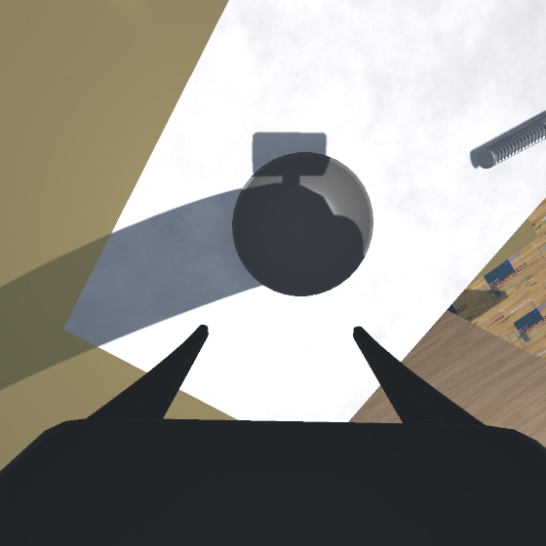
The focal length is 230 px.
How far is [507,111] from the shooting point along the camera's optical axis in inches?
9.20

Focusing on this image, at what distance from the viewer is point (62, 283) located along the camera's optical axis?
0.875 feet

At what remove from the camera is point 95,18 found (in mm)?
211

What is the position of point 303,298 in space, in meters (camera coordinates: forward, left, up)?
(0.276, -0.036, -0.031)

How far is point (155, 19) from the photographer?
21.2cm

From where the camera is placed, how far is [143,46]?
216mm

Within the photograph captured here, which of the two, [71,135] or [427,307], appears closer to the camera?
[71,135]

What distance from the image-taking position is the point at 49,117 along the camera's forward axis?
0.228 meters

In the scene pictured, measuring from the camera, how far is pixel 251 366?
0.969ft

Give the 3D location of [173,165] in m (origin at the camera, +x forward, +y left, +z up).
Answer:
(0.240, 0.103, 0.111)

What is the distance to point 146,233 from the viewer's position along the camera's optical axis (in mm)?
255

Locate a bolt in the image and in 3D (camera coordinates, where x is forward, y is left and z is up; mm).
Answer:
(512,144), at (216, -222, 119)

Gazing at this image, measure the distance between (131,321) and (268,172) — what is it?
0.233 m

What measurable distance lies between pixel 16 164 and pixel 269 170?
10.25 inches

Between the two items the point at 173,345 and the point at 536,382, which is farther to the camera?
the point at 536,382

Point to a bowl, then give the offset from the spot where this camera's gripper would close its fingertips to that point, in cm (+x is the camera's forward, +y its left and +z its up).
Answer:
(302, 224), offset (9.9, -2.7, 9.1)

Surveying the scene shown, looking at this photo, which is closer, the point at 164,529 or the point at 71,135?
the point at 164,529

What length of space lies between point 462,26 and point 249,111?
0.213 meters

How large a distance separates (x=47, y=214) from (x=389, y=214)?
37.0 cm
